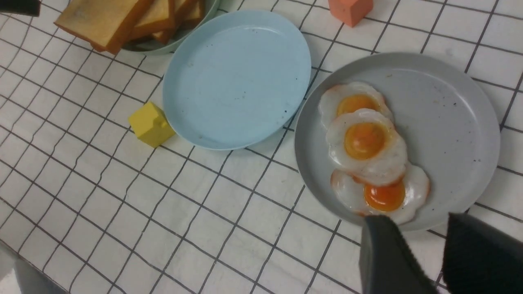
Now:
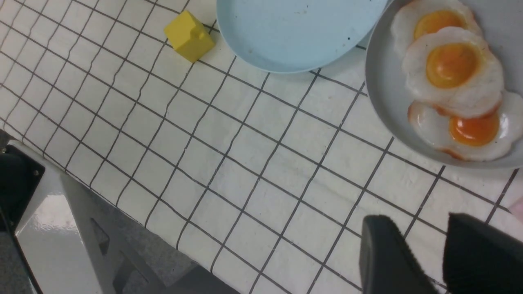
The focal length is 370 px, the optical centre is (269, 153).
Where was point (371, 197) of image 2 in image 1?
[323, 279]
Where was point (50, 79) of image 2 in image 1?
[11, 161]
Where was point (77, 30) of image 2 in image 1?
[43, 115]
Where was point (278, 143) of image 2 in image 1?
[235, 225]
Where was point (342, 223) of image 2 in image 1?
out of view
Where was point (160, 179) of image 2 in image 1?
[116, 264]
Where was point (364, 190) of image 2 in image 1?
[317, 271]
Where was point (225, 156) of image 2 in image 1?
[183, 239]
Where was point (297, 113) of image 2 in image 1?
[253, 195]
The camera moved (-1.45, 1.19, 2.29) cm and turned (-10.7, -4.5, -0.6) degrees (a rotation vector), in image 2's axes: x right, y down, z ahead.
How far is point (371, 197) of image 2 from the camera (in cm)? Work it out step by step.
Same point in image 1: (323, 279)
Lens distortion: small
Without the rotation = (323, 279) rotated by (10.7, 4.5, 0.6) degrees = (349, 208)
Parallax in x = 349 - 371 = -22 px
Pixels from centre = 349 - 269 = 80 px
Depth = (focal length * move right - pixels from centre * move ahead) / parallax = (370 * (-1.45) - 80 * 2.29) / (-22) = (-536.5 - 183.2) / (-22) = -719.7 / (-22) = 32.7 cm
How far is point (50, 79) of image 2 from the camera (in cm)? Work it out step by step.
Same point in image 1: (11, 161)
Lens distortion: small
Without the rotation = (11, 161) rotated by (10.7, 4.5, 0.6) degrees = (49, 90)
Parallax in y = 90 - 79 = 11 px
Pixels from centre = 90 - 153 = -63 px
Depth = (focal length * move down - pixels from centre * move ahead) / parallax = (370 * 1.19 - (-63) * 2.29) / 11 = (440.3 - (-144.27)) / 11 = 584.57 / 11 = 53.1 cm
